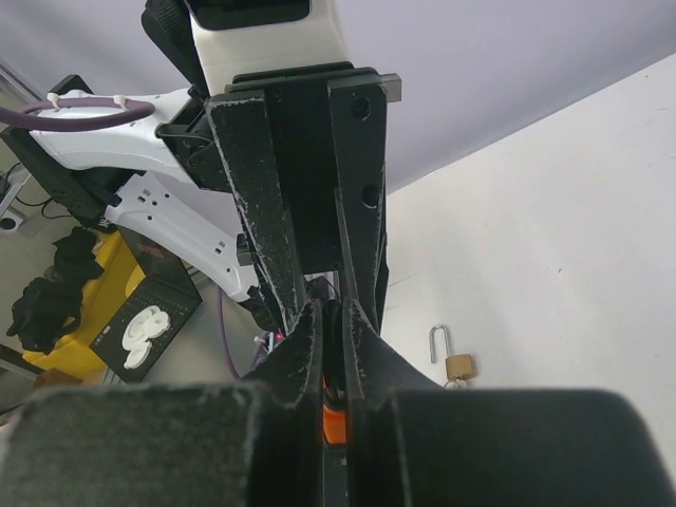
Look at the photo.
Please report how much more distance separates the camera from the yellow bin seen at 94,289 than from pixel 565,68. -> 1652 mm.
Pixel 242,373 is it farther from camera than pixel 427,483? -> Yes.
Check: pixel 58,348 nearer than 4000 mm to camera? -> Yes.
Is the camera more than 10 mm away from pixel 414,488? -> Yes.
Ranking pixel 481,245 and pixel 78,242 by distance from the camera, which comes out farther? -> Pixel 78,242.
